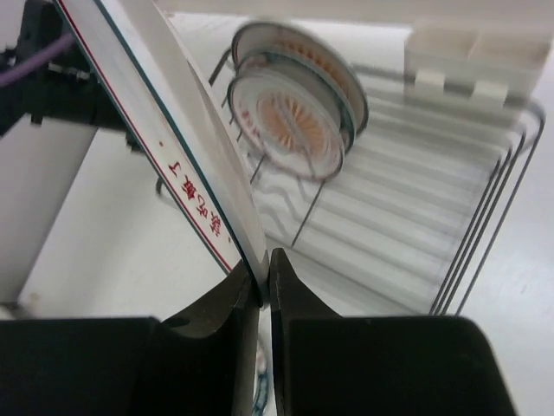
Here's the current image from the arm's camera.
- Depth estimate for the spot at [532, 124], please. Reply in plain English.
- The camera is separated from the spot at [532, 124] by 418 mm.
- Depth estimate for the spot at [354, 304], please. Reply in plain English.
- The camera is separated from the spot at [354, 304] by 445 mm.
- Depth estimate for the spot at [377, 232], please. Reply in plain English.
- The camera is separated from the spot at [377, 232] by 455 mm.
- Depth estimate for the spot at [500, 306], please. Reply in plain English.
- The camera is separated from the spot at [500, 306] by 385 mm.
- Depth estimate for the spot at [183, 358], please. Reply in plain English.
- The camera is separated from the spot at [183, 358] by 39 mm.
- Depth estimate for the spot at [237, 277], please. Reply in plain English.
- The camera is separated from the spot at [237, 277] by 106 mm.
